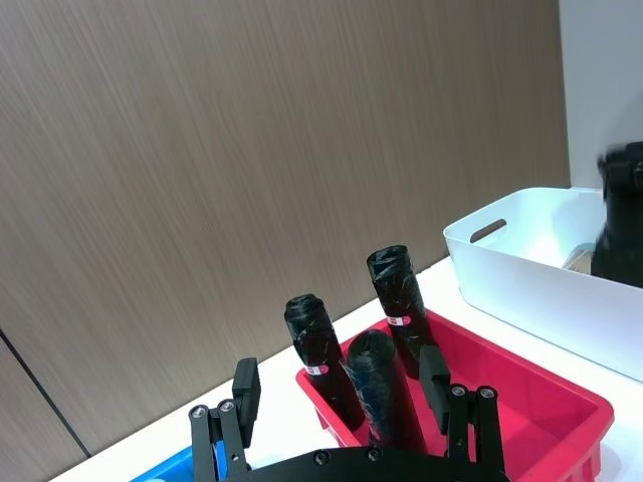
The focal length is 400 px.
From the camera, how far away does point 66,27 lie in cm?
42.3

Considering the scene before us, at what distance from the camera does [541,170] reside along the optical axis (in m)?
0.80

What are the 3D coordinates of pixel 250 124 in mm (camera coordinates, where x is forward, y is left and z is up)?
(528, 97, 149)

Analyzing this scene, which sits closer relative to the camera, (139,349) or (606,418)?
(606,418)

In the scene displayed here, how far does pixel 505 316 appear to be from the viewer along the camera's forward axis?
50.5cm

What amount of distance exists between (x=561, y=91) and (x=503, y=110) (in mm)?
163

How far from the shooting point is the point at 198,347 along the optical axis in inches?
21.70

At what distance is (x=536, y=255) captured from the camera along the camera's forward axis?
626 millimetres

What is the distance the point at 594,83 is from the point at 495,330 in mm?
539

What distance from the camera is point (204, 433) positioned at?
154mm

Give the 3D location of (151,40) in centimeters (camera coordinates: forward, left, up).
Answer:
(46.0, 20.1, 22.9)

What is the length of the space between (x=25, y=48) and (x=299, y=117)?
31.6 cm

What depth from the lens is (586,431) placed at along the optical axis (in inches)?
10.79

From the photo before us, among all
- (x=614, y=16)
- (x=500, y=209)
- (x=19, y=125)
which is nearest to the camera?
(x=19, y=125)

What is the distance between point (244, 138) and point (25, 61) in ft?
0.80

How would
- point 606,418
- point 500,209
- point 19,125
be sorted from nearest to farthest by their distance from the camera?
point 606,418
point 19,125
point 500,209

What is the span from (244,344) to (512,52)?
68.3 centimetres

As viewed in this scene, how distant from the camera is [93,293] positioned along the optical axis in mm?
480

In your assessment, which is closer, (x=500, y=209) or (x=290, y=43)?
(x=290, y=43)

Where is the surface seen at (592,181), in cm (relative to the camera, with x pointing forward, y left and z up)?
(80.1, -54.9, 11.2)

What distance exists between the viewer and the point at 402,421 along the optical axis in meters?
0.30

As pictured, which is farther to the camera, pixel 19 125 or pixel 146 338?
pixel 146 338

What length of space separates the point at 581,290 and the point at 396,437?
233 millimetres
